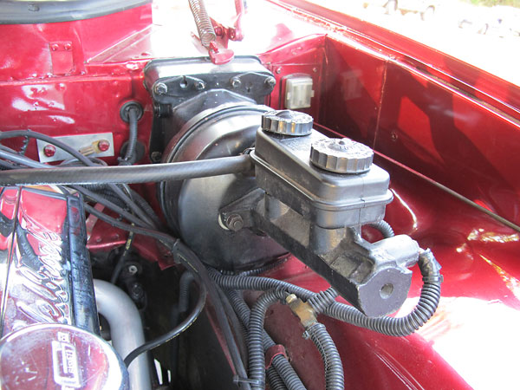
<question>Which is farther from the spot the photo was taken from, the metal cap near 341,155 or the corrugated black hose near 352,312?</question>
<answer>the corrugated black hose</answer>
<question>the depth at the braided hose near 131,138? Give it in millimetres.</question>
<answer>Roughly 896 mm from the viewpoint.</answer>
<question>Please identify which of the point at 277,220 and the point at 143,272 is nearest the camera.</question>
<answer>The point at 277,220 is the nearer one.</answer>
